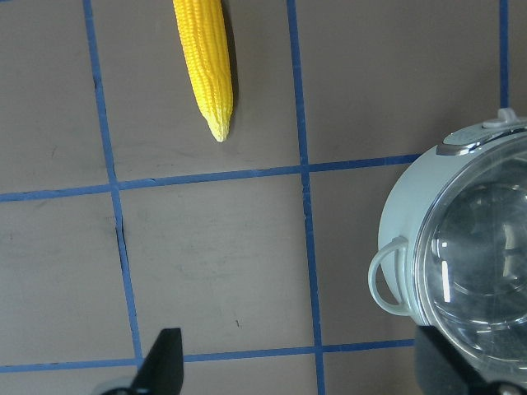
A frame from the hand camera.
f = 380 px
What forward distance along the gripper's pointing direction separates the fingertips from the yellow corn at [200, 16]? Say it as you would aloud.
twenty-seven centimetres
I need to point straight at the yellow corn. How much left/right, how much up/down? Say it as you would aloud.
eight centimetres to the left and twenty-two centimetres up
